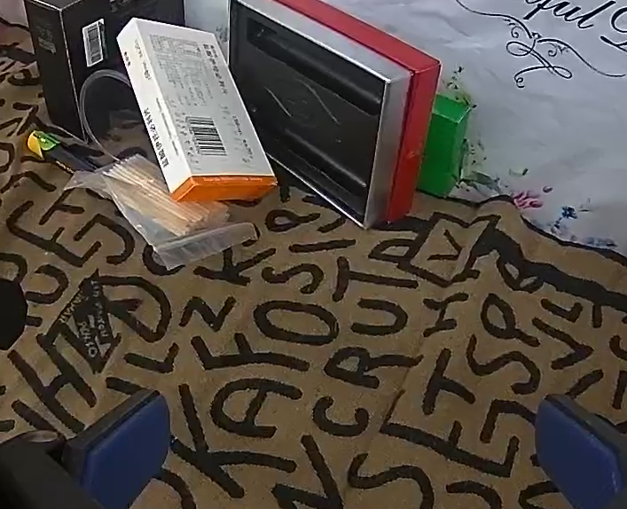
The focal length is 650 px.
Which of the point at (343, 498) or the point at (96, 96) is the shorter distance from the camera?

the point at (343, 498)

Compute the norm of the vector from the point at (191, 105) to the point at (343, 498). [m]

about 0.221m

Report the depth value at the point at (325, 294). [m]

about 0.339m

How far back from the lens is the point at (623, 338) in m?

about 0.321m

